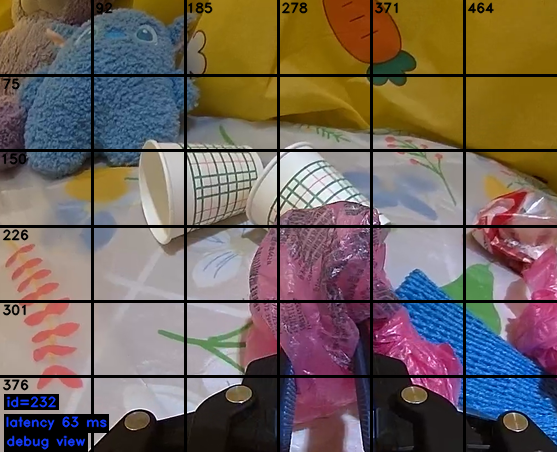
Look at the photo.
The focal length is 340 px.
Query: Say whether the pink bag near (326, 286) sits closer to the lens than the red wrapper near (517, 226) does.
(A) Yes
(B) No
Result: A
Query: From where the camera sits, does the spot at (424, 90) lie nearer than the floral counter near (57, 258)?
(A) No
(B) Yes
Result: A
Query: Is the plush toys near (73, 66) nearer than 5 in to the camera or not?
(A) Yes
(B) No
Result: B
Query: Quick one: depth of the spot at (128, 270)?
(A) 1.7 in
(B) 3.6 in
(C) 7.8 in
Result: C
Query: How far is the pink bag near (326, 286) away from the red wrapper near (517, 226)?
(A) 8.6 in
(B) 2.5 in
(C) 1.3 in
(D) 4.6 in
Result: A
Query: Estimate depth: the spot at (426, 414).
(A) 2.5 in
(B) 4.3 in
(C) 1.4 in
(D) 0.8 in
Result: A
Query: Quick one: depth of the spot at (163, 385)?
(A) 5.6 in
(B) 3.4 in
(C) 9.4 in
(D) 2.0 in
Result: A
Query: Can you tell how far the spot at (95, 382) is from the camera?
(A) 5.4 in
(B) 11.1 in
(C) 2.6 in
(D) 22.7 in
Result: A
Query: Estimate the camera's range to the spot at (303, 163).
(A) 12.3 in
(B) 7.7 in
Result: B
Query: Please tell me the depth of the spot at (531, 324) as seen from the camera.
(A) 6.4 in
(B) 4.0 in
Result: A
